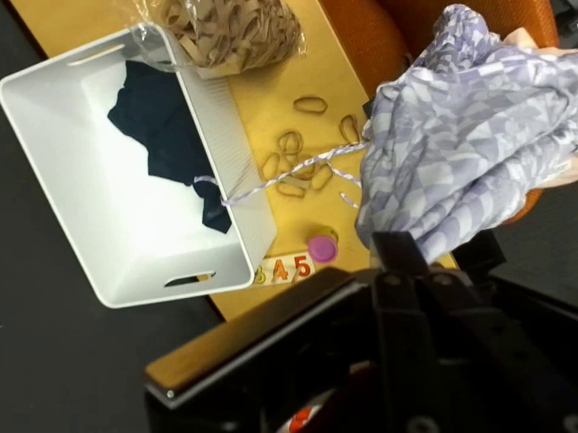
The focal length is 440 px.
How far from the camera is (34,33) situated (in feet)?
2.654

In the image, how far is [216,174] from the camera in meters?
0.594

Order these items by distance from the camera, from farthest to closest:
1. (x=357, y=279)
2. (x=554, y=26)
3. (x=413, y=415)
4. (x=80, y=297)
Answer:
(x=80, y=297), (x=554, y=26), (x=357, y=279), (x=413, y=415)

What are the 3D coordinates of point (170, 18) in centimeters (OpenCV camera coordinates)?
(-14.2, -24.1, 54.9)

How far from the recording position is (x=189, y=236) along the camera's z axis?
827 millimetres

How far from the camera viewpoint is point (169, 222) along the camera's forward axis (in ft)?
2.717

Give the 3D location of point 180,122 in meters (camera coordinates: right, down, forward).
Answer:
(-0.158, -0.138, 0.664)

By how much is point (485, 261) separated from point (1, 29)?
139.6 centimetres

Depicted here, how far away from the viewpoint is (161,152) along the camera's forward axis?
2.348 feet

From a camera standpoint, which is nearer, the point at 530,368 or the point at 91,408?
the point at 530,368

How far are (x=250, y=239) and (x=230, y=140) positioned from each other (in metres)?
0.149

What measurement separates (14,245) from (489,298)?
2.423 feet

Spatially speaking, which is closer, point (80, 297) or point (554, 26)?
point (554, 26)

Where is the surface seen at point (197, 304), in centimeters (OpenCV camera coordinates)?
(-18.8, 18.1, 92.6)

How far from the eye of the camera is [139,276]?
793 mm

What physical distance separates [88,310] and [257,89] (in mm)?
453

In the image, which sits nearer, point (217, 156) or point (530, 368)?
point (530, 368)

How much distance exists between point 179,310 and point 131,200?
234mm

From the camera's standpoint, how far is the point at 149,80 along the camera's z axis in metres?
0.663

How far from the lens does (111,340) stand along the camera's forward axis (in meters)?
0.764

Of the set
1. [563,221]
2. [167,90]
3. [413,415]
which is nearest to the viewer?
[413,415]

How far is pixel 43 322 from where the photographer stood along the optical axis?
0.690 m

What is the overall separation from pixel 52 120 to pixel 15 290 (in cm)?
26.4
